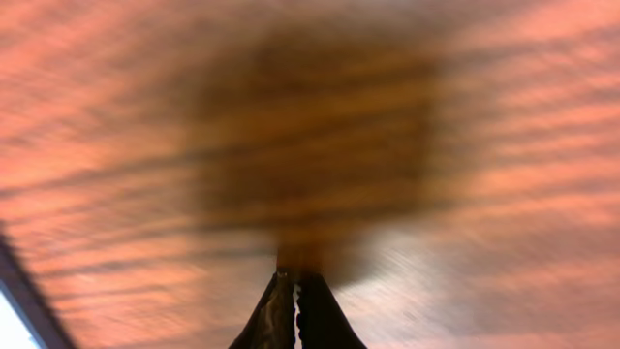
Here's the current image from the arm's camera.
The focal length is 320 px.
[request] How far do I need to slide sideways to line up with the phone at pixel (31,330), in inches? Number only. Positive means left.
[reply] 3.6
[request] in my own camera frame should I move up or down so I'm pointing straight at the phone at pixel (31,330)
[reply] down
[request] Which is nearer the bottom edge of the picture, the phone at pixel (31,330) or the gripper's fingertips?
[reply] the phone at pixel (31,330)
